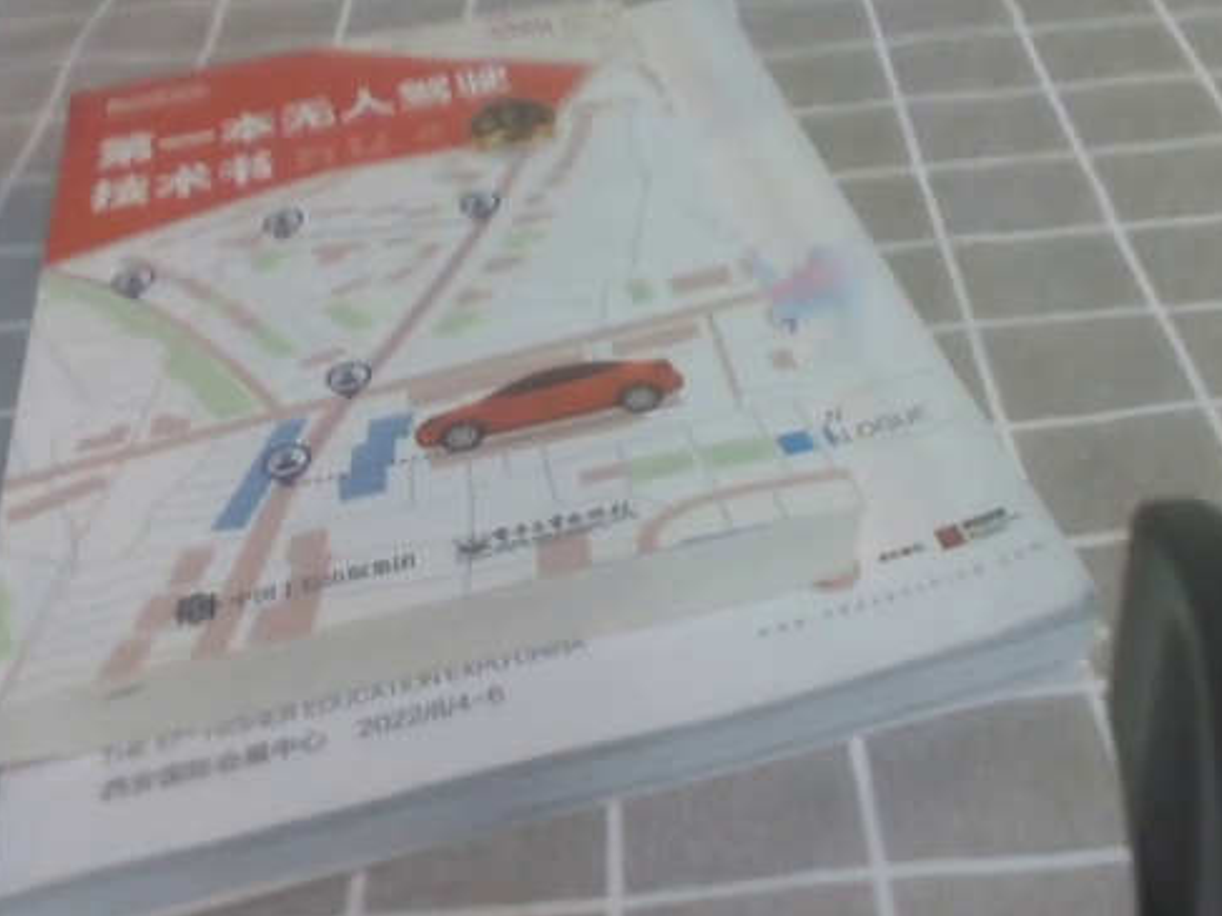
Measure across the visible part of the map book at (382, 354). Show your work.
Real size ≈ 20.0 cm
Opposite edges: (12, 438), (832, 254)
Apparent size = √((832 - 12)² + (438 - 254)²) = 840 px
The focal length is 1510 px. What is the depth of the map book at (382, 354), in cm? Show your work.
Distance from the camera = focal length · real size / apparent size = 1510 · 20.0 / 840 = 36.0 cm
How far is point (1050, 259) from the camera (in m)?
0.416
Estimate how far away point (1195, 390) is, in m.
0.370
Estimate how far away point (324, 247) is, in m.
0.389
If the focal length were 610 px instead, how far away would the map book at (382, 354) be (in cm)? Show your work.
Distance from the camera = focal length · real size / apparent size = 610 · 20.0 / 840 = 14.5 cm
